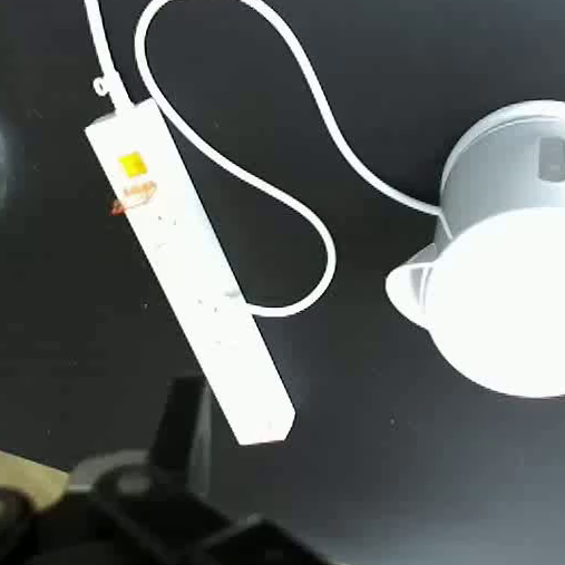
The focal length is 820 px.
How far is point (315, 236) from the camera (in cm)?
68.2
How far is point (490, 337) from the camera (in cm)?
47.7
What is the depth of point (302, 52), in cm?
60.2
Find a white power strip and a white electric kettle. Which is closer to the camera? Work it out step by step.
White power strip: pixel (191, 270), depth ~ 69.3 cm
White electric kettle: pixel (531, 296), depth ~ 45.8 cm
Depths: 45.8 < 69.3
Closer: white electric kettle
